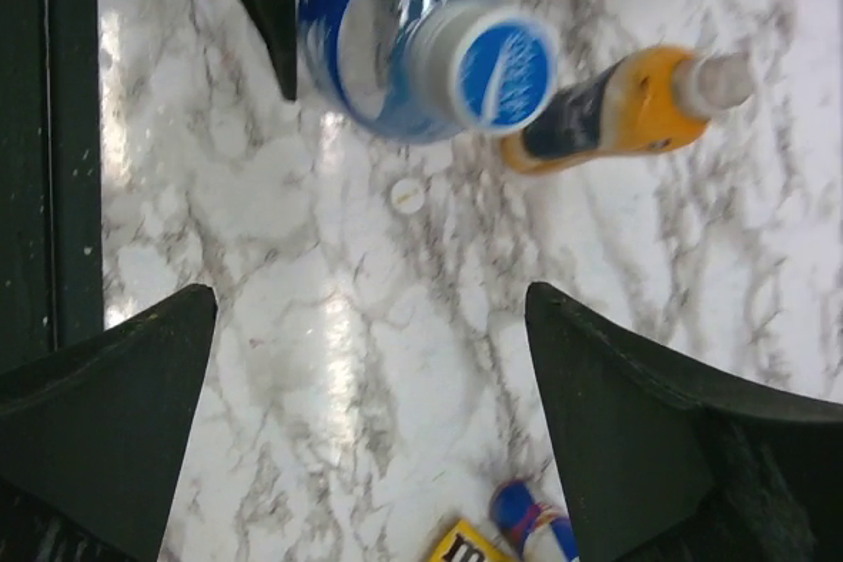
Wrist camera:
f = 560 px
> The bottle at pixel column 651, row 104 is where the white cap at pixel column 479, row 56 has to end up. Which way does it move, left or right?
right
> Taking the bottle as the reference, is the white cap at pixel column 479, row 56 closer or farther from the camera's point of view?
closer
